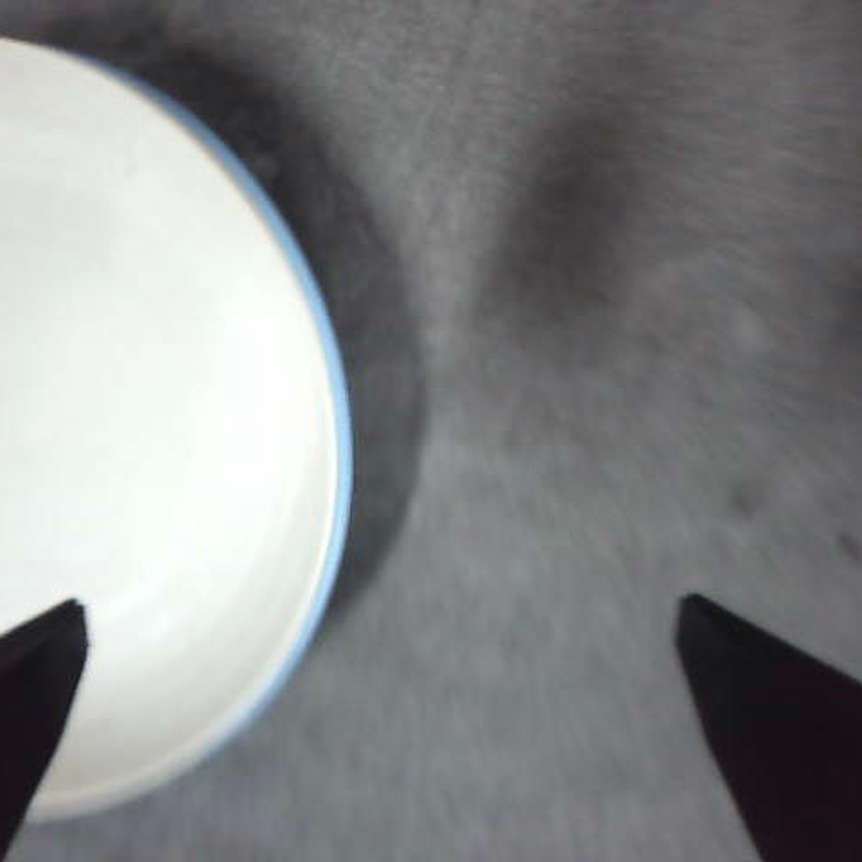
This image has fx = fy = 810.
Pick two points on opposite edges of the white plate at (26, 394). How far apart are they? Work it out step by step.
Actual size ≈ 18.8 cm
Edges: (72, 56), (72, 816)
Size in the image = 816 − 56 = 760 px
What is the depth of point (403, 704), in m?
0.216
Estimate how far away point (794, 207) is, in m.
0.176
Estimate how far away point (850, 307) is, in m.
0.176
